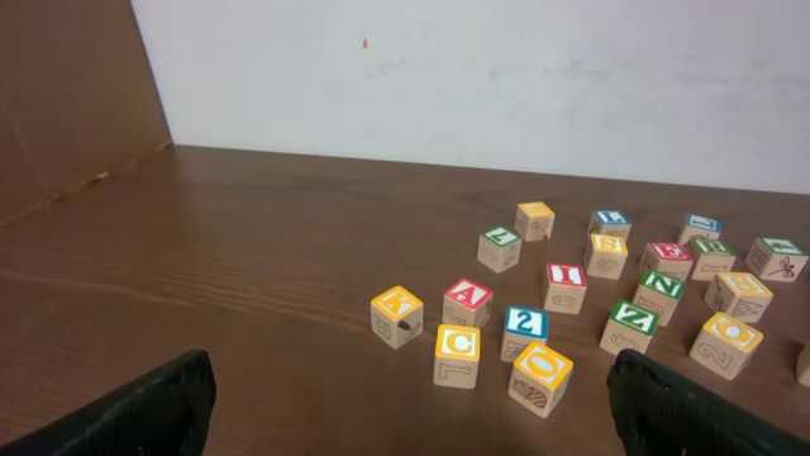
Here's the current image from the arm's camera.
What's the camera's distance to the green-faced cube near (499, 241)? Answer: The green-faced cube near (499, 241) sits about 38.9 cm away.
How far to the left or right of where the gripper is pointing is the green-faced cube near (499, 241)? Answer: Something like 8.6 cm right.
